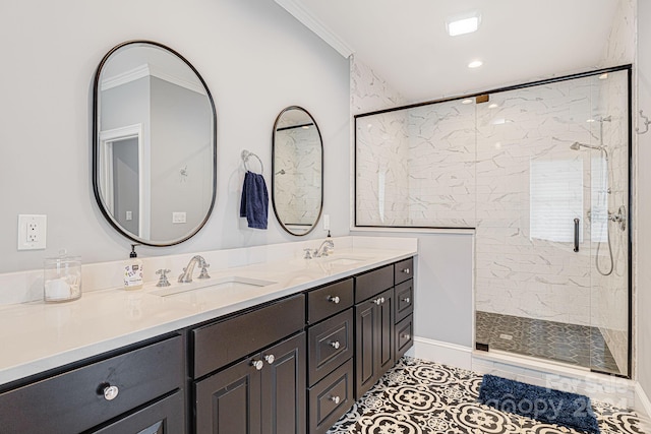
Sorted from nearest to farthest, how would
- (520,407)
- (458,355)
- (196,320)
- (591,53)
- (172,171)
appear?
(196,320), (172,171), (520,407), (458,355), (591,53)

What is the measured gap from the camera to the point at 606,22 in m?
2.62

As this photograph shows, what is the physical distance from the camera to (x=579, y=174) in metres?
2.74

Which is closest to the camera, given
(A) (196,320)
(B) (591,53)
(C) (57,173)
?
(A) (196,320)

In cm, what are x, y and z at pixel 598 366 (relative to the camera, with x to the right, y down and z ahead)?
(176, 97, 225)

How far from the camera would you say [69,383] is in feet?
2.40

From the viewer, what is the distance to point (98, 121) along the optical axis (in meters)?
1.33

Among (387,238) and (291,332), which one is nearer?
(291,332)

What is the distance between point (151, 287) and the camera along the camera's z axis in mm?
1414

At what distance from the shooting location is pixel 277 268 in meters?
1.88

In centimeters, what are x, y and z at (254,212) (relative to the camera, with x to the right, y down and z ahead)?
(-40, -2, 195)

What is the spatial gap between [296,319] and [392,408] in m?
1.07

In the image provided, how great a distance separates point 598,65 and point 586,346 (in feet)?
8.51

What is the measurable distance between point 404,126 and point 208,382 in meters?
3.05

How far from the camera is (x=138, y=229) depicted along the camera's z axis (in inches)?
57.9

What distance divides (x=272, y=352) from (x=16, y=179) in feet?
3.37

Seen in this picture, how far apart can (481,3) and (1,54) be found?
2603mm

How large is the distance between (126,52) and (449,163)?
2976 millimetres

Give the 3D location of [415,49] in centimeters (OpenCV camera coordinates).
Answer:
(77, -144, 299)

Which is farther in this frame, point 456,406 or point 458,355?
point 458,355

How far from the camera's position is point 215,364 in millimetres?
1062

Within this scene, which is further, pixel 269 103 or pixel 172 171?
pixel 269 103

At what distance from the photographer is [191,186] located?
1.70 metres
